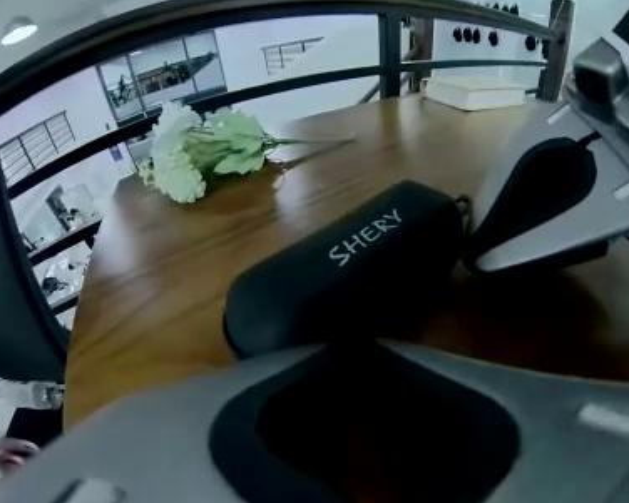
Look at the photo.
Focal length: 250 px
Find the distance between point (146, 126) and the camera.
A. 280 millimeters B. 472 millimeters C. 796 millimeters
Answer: B
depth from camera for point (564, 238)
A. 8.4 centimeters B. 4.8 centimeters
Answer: A
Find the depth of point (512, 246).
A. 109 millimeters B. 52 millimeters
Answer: A
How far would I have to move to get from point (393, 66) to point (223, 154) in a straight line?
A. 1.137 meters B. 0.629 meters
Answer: B
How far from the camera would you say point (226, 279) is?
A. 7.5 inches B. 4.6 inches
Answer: A
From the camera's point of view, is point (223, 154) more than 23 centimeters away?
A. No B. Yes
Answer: B
